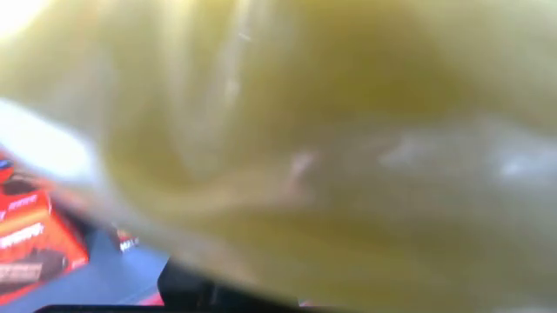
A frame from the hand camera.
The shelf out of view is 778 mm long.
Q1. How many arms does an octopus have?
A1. Eight arms

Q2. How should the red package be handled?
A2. Grip it gently by its sides so it doesn't get crushed.

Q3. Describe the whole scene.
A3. A glossy yellow-green object, blurred and very close to the camera, covers most of the frame. At the lower left, part of a red package with brown pictures on it sits near a grey-blue surface. Something black shows along the bottom edge.

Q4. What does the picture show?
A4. A blurry, shiny yellow-green plastic-like surface fills most of the view, with part of a red package at the lower left.

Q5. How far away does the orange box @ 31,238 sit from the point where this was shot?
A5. Roughly 28.9 cm.

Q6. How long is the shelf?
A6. 778 mm

